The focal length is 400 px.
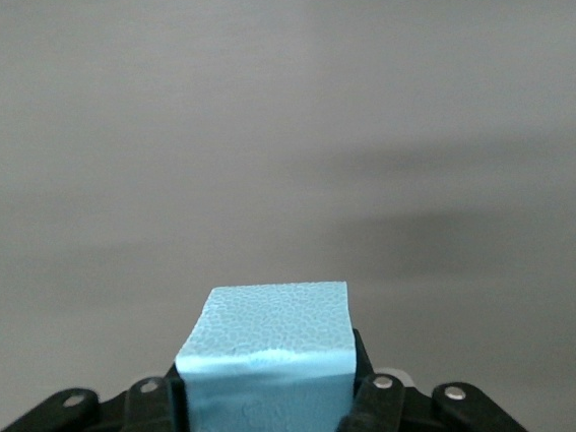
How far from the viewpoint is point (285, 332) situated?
12.9 centimetres

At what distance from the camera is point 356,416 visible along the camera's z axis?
0.093 metres

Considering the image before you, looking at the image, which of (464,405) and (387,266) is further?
(387,266)

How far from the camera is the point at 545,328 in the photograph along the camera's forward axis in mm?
449

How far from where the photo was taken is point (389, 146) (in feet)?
1.292

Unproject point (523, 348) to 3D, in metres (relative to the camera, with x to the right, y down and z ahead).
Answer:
(0.284, 0.159, 0.459)

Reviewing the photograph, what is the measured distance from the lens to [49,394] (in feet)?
1.707

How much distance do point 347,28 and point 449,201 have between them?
0.201 meters

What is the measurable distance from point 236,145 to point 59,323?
31.3 centimetres

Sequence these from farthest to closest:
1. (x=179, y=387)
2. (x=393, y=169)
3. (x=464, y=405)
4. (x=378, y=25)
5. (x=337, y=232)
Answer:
(x=337, y=232), (x=393, y=169), (x=378, y=25), (x=179, y=387), (x=464, y=405)

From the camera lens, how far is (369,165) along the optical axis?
0.401m

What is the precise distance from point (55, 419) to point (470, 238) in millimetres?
410

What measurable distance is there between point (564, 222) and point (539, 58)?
0.173 metres

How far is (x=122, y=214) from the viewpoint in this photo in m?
0.434

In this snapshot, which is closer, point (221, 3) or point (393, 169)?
point (221, 3)

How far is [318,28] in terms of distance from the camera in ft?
1.193

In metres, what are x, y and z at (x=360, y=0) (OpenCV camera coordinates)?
(0.066, -0.196, 0.354)

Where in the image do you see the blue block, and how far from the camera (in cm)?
(268, 359), 11.9 cm
